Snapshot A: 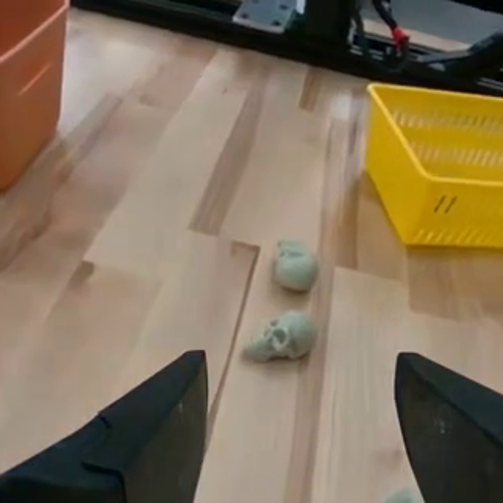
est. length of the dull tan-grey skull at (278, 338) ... 0.030 metres
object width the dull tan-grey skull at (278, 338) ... 0.019 metres
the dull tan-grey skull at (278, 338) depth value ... 0.232 metres
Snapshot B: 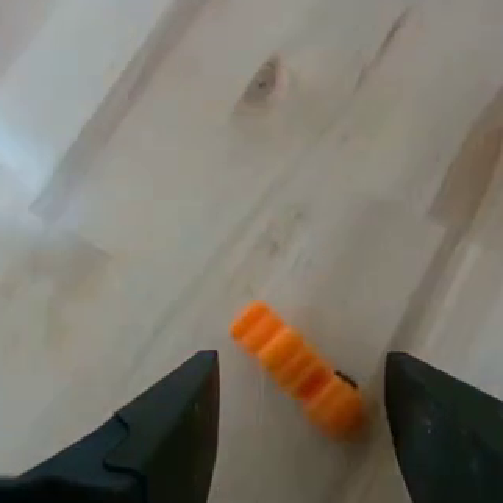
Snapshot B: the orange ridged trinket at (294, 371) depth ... 0.113 metres
